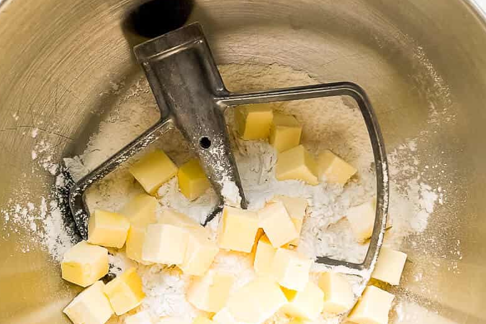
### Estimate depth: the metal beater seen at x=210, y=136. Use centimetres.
43.9 centimetres.

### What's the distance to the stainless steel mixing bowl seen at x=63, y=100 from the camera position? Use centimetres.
I'd estimate 43.6 centimetres.

